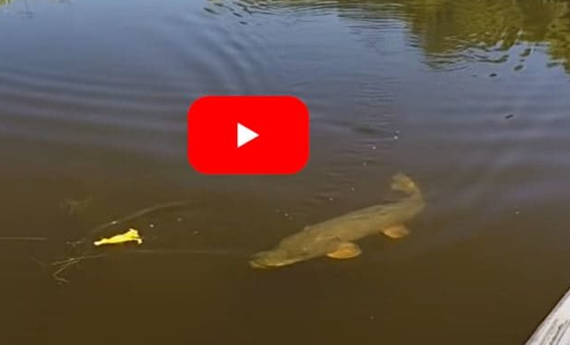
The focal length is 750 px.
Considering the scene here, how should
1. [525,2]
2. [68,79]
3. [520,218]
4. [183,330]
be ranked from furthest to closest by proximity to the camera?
[525,2] → [68,79] → [520,218] → [183,330]

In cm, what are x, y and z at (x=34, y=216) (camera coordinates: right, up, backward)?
(-171, -30, -501)

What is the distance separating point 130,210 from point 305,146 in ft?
5.37

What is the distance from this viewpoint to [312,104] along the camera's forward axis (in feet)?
22.9

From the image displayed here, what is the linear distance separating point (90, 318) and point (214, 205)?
1.43 m

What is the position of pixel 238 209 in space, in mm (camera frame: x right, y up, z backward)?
(-316, -248, -5072)

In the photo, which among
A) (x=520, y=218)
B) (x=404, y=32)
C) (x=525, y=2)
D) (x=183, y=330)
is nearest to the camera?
(x=183, y=330)

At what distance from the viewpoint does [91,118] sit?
668 cm

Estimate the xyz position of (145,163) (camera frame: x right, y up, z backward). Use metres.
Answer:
(-1.08, 0.07, -5.73)

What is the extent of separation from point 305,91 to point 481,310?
3.84 meters

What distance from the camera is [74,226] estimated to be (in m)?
4.87

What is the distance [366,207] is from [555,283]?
1344mm

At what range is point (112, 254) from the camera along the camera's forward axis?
4.54m

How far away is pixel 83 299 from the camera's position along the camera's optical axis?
161 inches

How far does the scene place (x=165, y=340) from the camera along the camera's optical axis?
12.2 ft

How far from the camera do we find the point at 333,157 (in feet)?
19.1

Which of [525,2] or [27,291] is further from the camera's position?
[525,2]

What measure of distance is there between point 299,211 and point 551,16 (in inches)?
272

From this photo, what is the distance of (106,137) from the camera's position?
20.4ft

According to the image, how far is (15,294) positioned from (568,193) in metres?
3.58

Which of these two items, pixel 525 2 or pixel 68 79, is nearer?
pixel 68 79

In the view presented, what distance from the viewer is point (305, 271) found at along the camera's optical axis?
4.30 meters

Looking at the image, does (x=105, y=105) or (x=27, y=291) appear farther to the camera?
(x=105, y=105)
